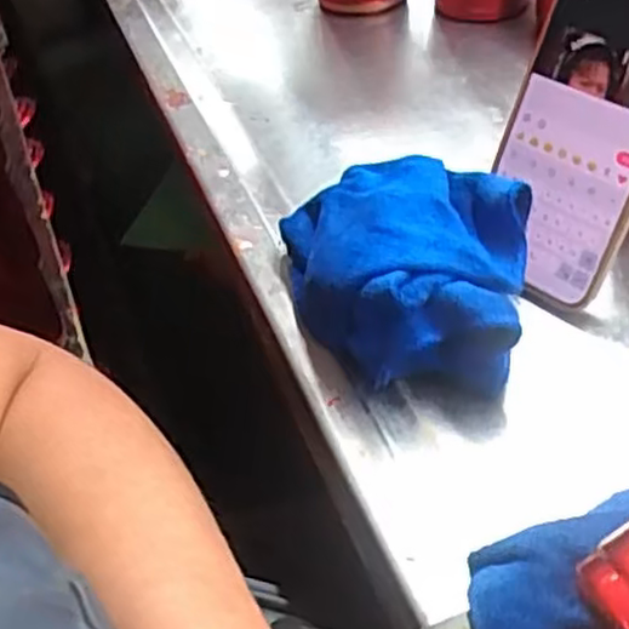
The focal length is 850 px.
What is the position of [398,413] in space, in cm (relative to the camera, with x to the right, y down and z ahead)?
(3.8, 4.5, 39.1)

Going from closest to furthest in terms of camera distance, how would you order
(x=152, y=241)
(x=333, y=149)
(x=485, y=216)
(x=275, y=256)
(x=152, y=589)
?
(x=152, y=589)
(x=485, y=216)
(x=275, y=256)
(x=333, y=149)
(x=152, y=241)

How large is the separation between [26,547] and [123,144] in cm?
123.9

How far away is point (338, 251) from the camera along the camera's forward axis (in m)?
0.405

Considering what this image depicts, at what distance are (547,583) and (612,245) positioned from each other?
0.606ft

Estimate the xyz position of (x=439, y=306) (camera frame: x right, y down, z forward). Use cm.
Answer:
(5.6, -0.4, 37.7)

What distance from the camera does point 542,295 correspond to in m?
0.425

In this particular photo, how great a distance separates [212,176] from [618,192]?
0.819ft

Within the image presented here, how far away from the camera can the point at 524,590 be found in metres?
0.279

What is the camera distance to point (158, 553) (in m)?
0.273

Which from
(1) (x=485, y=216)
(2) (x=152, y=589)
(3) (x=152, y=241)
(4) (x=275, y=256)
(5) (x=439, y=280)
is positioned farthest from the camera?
(3) (x=152, y=241)

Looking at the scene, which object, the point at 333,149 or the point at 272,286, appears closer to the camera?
the point at 272,286

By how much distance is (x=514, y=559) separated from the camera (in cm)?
28.9

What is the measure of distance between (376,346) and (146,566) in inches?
6.22

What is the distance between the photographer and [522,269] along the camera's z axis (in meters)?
0.424

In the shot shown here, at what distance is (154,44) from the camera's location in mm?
665

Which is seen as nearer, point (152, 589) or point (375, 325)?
point (152, 589)

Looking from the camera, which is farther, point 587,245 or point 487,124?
point 487,124

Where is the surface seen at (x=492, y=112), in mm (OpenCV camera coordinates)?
(117, -133, 551)

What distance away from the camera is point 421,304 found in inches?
14.81

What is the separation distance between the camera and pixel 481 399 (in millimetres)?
390

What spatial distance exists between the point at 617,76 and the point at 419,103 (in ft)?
0.654

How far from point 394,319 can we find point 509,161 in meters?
0.120
